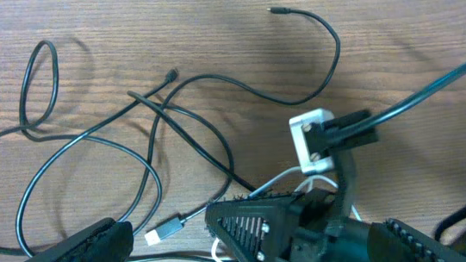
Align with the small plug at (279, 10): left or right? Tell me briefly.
Confirmed: right.
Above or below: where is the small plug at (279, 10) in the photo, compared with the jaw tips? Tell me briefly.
In the photo, the small plug at (279, 10) is above the jaw tips.
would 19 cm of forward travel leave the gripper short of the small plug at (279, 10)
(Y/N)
Y
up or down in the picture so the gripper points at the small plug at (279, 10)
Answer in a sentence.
Camera frame says up.
